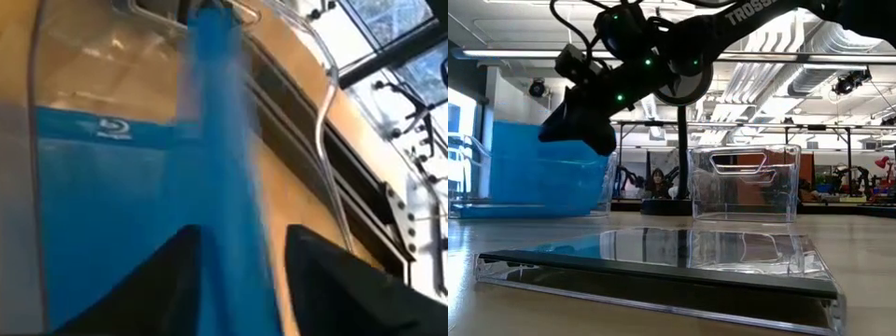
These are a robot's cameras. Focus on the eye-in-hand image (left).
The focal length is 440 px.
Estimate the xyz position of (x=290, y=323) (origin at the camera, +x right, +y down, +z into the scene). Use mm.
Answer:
(46, 107, 304)

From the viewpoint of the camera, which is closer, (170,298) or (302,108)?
(170,298)

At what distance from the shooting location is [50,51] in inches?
9.51

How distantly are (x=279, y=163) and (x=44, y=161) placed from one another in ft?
0.675

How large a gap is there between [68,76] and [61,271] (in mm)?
111

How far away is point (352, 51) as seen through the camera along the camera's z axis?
9.884ft

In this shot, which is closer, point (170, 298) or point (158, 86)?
point (170, 298)

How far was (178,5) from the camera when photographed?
0.312 metres

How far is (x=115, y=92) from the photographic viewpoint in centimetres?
26.5

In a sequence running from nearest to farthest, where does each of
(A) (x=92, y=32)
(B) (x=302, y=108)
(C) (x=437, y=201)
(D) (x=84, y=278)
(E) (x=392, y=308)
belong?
(E) (x=392, y=308)
(D) (x=84, y=278)
(A) (x=92, y=32)
(B) (x=302, y=108)
(C) (x=437, y=201)

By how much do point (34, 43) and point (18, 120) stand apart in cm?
5.2

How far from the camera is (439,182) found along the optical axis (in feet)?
10.639

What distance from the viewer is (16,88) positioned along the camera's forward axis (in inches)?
8.57

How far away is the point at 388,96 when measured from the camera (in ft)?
10.430

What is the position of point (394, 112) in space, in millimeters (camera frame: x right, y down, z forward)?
(1204, -393, 3143)

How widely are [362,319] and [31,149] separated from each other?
0.617ft

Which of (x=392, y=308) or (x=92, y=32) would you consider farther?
(x=92, y=32)

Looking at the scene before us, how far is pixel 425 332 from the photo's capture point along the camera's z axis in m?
0.058

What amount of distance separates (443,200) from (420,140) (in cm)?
45.7

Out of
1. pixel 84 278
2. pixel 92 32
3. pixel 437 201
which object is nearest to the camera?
pixel 84 278

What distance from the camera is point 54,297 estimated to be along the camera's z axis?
0.628 ft

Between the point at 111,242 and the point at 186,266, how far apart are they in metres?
0.145

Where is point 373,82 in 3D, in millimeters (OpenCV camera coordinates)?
(1031, -592, 3076)
